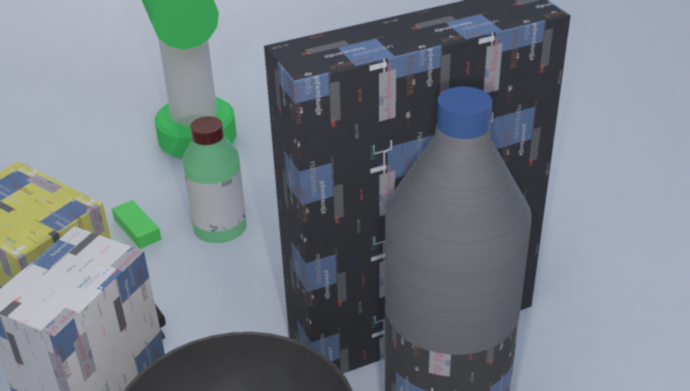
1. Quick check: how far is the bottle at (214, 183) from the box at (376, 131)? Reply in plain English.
Measured point to point, the bottle at (214, 183) and the box at (376, 131) are 27.0 cm apart.
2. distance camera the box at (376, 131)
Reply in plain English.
In this image, the depth of the box at (376, 131) is roughly 63.4 cm.
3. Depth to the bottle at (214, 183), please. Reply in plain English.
The estimated depth of the bottle at (214, 183) from the camera is 85.9 cm.
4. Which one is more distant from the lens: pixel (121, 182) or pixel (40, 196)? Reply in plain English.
Between pixel (121, 182) and pixel (40, 196), the more distant from the lens is pixel (121, 182).
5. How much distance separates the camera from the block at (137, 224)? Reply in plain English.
From the viewpoint of this photo, the block at (137, 224) is 90.6 cm away.
